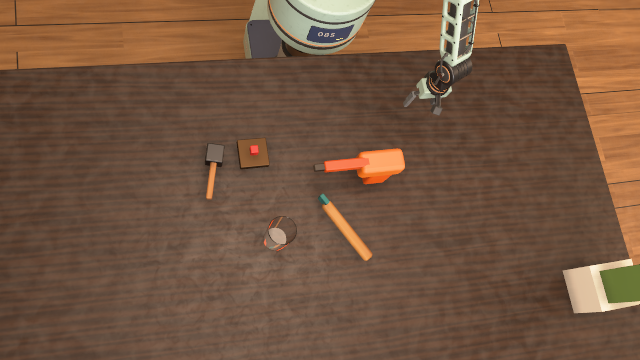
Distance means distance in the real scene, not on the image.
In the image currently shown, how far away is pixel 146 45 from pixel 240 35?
0.44m

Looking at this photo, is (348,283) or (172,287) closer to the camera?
(172,287)

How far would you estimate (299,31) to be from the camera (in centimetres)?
178.1

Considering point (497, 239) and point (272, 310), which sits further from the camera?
point (497, 239)

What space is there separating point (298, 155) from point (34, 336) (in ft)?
2.90

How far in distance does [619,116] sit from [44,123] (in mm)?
2865

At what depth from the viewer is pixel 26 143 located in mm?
1542

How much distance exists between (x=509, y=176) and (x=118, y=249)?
4.184 feet

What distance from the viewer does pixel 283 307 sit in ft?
5.18

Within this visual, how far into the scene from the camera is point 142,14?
256.3cm

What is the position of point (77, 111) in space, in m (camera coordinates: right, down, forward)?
(-0.712, -0.201, 1.598)

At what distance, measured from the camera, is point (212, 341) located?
1.51 meters

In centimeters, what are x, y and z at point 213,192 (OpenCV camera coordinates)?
(-31.8, 3.7, 162.2)

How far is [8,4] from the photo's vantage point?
2435 millimetres

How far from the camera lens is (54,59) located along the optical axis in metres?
2.41

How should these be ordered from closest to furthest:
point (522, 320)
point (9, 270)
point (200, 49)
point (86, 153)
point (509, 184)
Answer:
point (9, 270)
point (86, 153)
point (522, 320)
point (509, 184)
point (200, 49)

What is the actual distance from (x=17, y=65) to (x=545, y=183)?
2215mm

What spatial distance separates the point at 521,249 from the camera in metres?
1.80

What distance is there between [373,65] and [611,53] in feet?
6.54

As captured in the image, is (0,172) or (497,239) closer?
(0,172)

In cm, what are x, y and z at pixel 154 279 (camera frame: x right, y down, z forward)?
(-46.2, 27.8, 152.1)

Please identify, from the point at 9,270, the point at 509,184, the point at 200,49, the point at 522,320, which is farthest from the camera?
the point at 200,49

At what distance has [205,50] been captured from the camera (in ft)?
8.48
